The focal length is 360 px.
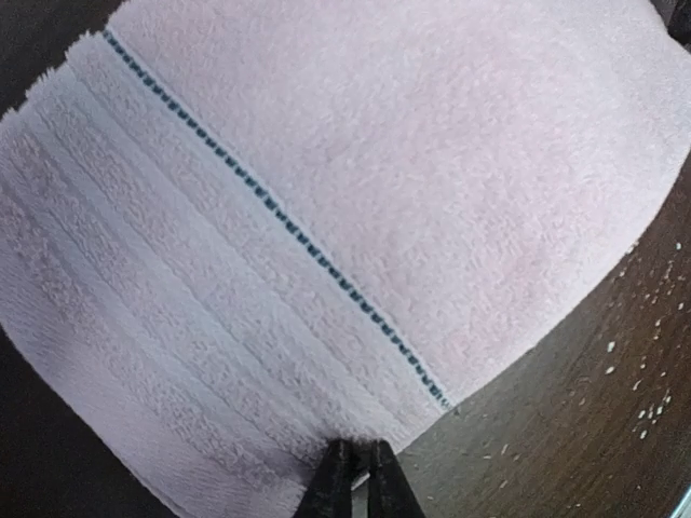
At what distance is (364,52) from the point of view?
0.296ft

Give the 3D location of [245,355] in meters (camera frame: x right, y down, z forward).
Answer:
(-0.028, 0.022, 0.089)

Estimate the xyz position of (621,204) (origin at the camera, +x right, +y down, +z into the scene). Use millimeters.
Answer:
(97, -24, 106)

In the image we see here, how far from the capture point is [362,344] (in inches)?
3.57

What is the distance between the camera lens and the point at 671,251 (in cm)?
13.1

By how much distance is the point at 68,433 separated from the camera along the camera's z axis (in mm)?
86

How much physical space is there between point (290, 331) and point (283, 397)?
0.018 meters

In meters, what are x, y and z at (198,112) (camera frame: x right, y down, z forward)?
(-0.043, -0.043, 0.087)

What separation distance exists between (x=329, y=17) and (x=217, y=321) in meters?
0.091

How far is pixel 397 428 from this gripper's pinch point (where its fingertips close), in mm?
14

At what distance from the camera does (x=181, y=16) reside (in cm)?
8.5

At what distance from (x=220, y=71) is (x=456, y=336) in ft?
0.323

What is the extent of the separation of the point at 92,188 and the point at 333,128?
0.238 feet

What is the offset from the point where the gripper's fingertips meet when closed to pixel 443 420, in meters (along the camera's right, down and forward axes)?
(0.028, -0.004, 0.016)

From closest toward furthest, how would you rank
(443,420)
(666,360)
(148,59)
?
(148,59)
(443,420)
(666,360)

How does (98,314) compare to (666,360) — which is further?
(666,360)

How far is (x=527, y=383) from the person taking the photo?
0.375ft

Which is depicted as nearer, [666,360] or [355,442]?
[355,442]

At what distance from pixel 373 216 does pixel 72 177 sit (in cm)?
9.2

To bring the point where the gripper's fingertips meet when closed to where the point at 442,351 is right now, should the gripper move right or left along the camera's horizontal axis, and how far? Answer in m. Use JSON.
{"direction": "right", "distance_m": 0.022}

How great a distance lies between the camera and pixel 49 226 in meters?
0.085

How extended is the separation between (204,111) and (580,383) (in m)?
0.160

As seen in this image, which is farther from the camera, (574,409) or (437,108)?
(574,409)

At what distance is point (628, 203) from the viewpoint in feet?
0.351

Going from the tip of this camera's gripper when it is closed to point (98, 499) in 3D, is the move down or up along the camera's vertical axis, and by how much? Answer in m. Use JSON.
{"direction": "down", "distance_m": 0.027}

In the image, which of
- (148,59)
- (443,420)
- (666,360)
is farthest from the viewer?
(666,360)

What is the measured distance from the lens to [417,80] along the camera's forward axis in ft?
0.300
